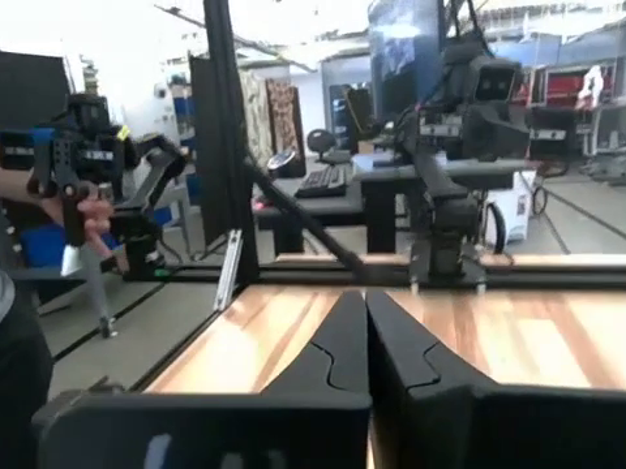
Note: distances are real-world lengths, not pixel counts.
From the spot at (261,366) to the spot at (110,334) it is 2.14 metres.
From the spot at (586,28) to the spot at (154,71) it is 4.54 metres.
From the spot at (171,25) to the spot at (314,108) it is 1.73 metres.
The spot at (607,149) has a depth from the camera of 4.78 metres.
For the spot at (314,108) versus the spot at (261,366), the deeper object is the spot at (314,108).
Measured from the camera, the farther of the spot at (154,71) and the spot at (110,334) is the spot at (154,71).
